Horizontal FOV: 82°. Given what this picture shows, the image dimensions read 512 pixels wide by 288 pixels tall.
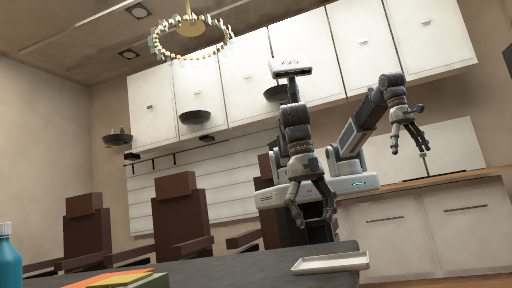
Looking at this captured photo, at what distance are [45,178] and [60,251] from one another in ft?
3.616

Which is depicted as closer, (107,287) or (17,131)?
(107,287)

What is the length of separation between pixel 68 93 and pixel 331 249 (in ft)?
18.357

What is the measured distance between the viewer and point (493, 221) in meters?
2.690

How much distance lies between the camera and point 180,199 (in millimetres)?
3089

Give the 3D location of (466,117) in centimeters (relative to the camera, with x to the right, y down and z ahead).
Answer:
(240.5, -30.3, 337.7)

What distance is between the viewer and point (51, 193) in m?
4.432

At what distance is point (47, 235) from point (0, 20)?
9.471 ft

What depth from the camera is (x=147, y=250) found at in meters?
2.995

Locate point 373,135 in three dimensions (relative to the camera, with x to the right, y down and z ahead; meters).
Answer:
(1.489, -0.108, 3.748)

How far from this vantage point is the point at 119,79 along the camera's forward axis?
5.315 m

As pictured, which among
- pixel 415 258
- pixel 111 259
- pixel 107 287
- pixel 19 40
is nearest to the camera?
pixel 107 287

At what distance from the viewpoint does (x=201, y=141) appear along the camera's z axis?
4498 millimetres

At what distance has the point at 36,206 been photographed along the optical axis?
418.8 cm

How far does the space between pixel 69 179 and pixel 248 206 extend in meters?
2.987

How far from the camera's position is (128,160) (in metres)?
4.907

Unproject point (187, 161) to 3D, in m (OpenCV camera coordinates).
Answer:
(-1.049, 0.268, 4.528)

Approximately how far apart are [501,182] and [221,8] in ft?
11.930

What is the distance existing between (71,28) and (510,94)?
17.375ft

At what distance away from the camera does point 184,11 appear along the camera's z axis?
395.4cm

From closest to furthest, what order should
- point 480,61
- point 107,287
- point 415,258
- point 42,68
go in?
point 107,287 → point 415,258 → point 480,61 → point 42,68

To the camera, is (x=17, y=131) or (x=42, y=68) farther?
(x=42, y=68)

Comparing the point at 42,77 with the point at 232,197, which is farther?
the point at 42,77
